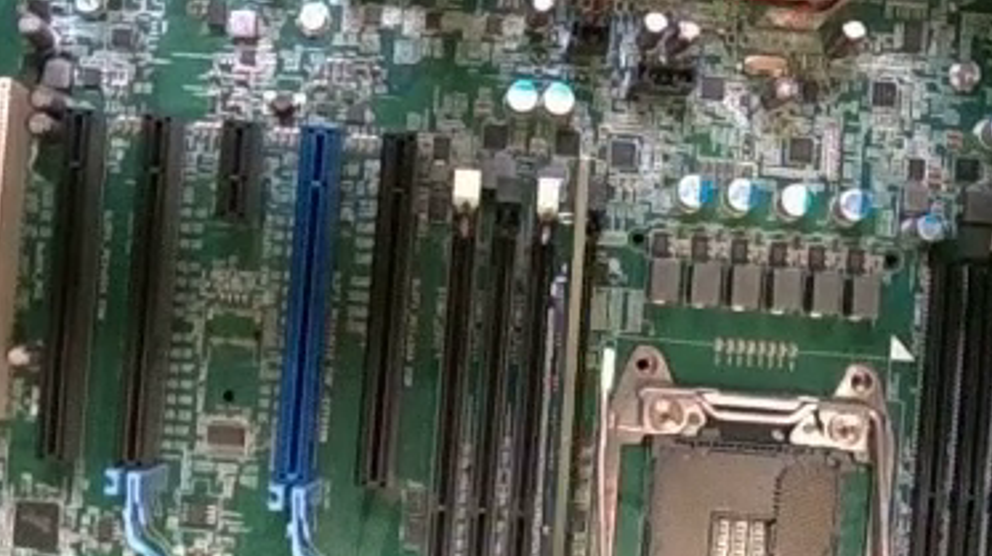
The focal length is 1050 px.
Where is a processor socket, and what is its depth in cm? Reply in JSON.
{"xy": [738, 541], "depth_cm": 27.1}
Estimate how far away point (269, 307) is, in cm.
27.2
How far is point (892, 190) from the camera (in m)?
0.273
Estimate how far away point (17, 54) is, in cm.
27.1
